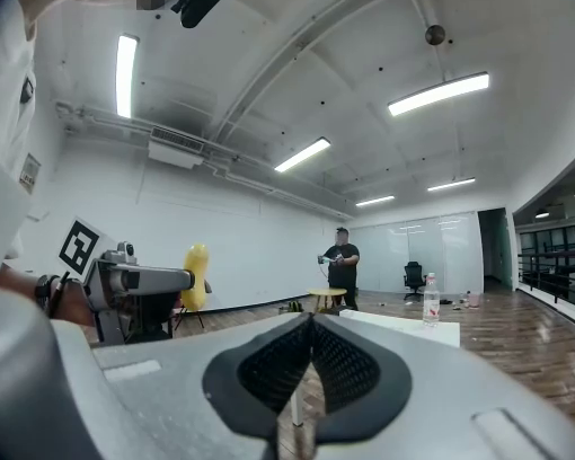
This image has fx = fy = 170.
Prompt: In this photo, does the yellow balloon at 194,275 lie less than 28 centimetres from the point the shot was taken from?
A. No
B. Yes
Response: B

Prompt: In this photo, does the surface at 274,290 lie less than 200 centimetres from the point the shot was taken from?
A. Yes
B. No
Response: B

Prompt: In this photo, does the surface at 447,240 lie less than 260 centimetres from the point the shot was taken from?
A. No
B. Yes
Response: A

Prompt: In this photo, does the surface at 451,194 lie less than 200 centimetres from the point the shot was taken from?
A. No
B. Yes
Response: A

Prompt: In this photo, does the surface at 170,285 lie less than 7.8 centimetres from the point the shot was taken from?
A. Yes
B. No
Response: B

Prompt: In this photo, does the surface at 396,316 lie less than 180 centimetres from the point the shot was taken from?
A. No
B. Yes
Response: A

